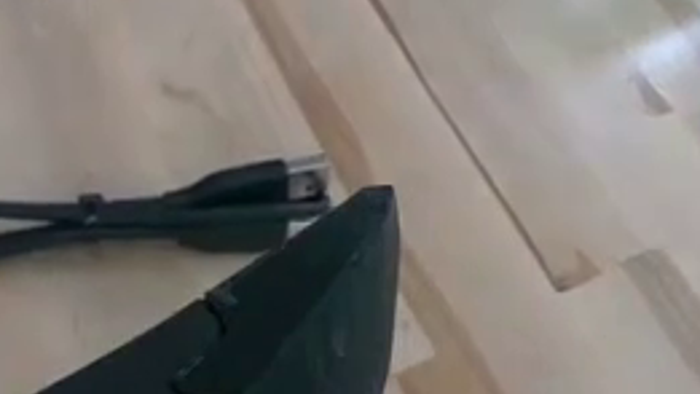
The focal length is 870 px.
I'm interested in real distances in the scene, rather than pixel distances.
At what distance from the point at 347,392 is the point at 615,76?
0.851 ft

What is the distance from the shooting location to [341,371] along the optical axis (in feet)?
0.279

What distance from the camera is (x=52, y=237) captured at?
241mm

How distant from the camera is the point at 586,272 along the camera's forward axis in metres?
0.269

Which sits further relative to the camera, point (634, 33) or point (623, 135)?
point (634, 33)

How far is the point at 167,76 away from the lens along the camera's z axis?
282mm

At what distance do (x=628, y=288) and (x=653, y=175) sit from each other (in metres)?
0.048

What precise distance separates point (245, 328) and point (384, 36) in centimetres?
24.4

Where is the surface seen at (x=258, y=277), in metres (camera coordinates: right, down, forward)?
(-0.008, 0.007, 0.085)

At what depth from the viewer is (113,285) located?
0.243 metres

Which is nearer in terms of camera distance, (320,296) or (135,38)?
(320,296)

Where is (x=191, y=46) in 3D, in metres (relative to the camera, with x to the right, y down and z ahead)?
(-0.050, -0.049, 0.291)

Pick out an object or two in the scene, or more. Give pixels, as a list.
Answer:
- cable (79,221)

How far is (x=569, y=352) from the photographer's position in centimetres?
25.3

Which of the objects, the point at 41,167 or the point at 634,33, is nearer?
the point at 41,167

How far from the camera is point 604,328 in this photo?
10.19 inches

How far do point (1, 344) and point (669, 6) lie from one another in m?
0.268

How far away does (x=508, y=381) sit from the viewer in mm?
245
